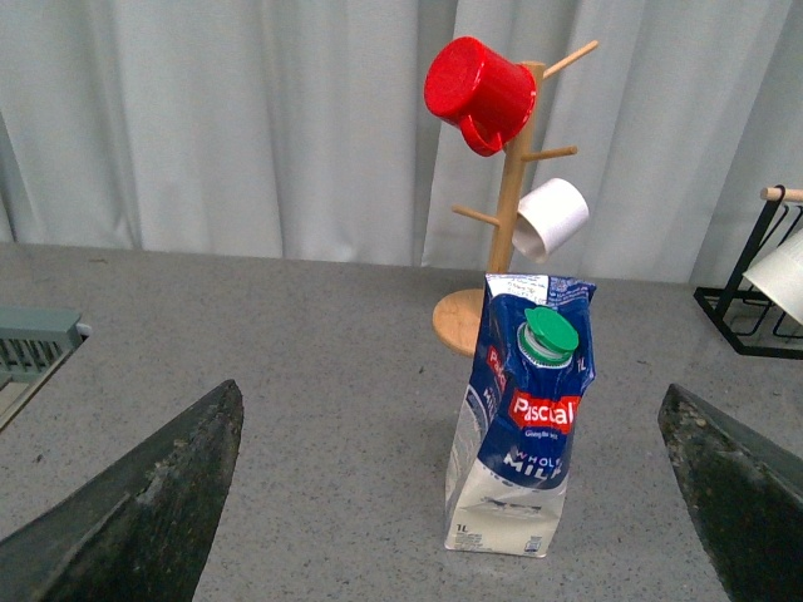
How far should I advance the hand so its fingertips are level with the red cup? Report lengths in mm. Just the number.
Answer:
345
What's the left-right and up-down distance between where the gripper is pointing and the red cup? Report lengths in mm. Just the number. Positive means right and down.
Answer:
(54, -17)
